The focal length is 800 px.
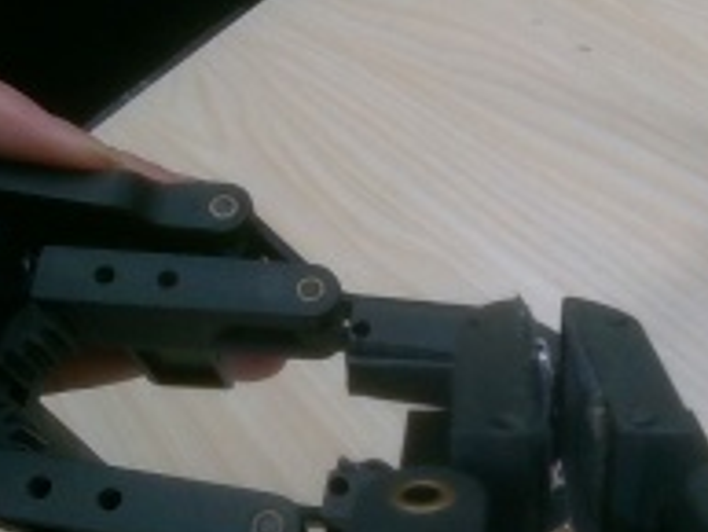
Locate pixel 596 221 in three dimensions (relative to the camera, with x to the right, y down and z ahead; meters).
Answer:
(0.099, -0.018, 0.317)

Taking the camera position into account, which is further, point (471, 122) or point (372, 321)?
point (471, 122)

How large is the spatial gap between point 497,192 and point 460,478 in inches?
11.16

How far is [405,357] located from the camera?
5.25 inches

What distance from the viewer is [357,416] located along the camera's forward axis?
308 mm

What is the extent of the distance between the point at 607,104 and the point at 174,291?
0.266m

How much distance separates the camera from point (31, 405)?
0.489 feet

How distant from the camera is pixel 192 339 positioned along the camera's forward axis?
0.494 ft

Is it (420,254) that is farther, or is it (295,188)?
(295,188)

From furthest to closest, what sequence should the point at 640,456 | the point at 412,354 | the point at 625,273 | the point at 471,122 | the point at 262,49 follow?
the point at 262,49
the point at 471,122
the point at 625,273
the point at 412,354
the point at 640,456

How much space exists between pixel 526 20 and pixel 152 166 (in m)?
0.295

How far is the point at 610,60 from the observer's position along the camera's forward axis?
365 mm

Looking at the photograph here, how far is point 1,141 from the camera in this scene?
149 mm

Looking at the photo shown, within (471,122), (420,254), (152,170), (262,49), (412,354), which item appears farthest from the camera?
(262,49)

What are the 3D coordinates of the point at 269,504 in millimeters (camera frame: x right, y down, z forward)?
(-12, 36, 122)

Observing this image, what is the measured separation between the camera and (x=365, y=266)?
35.1cm

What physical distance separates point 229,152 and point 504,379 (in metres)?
0.357

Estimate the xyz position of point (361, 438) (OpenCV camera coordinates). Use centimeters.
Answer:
(0.4, 6.6, 30.2)

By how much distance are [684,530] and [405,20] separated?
0.403 metres

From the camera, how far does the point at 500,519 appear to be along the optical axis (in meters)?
0.076

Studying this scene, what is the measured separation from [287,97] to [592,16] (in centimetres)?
16.2

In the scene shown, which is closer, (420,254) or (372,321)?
(372,321)

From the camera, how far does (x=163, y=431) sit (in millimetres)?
340
